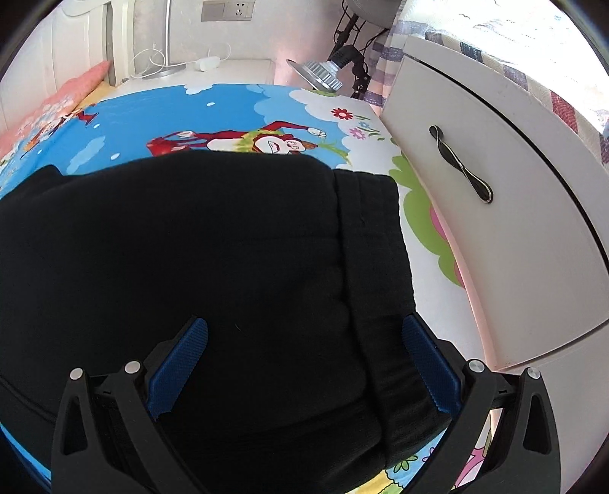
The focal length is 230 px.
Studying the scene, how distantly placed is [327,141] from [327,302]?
213mm

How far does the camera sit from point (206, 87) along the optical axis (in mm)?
305

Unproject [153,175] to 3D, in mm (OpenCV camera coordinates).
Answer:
(-82, -41, 102)

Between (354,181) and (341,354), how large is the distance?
3.72 inches

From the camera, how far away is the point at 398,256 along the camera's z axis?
0.417ft

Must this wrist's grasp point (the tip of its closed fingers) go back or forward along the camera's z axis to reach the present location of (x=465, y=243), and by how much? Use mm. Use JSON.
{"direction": "forward", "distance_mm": 64}

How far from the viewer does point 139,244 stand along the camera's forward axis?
10.1cm

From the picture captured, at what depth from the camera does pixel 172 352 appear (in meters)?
0.072

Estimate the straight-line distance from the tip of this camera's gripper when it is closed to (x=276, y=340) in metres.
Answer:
0.031

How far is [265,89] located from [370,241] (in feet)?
1.156

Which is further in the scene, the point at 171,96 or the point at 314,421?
the point at 171,96

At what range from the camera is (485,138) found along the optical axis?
15.3 cm

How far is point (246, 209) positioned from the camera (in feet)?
0.364

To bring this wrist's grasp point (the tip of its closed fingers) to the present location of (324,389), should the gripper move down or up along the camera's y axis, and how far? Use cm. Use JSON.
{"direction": "down", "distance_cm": 2.5}

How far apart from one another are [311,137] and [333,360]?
24.2 cm

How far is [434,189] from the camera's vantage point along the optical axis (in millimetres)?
237

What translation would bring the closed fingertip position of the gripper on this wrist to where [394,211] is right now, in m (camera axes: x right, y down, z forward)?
(0.053, -0.061, 0.006)

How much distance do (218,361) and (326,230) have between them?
0.085m

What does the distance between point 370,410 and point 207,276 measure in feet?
0.337

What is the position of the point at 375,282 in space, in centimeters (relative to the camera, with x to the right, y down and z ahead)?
(3.6, 1.6, 11.8)

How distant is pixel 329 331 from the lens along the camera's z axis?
0.350 feet

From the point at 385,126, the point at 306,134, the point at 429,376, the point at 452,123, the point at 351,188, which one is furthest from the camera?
the point at 385,126

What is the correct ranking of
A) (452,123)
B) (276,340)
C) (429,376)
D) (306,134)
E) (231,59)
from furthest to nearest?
1. (231,59)
2. (306,134)
3. (452,123)
4. (276,340)
5. (429,376)

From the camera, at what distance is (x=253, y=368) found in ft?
0.308

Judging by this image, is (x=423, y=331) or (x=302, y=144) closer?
(x=423, y=331)

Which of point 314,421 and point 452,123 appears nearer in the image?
point 314,421

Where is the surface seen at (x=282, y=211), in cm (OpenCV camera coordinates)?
(-1.2, -2.0, 11.6)
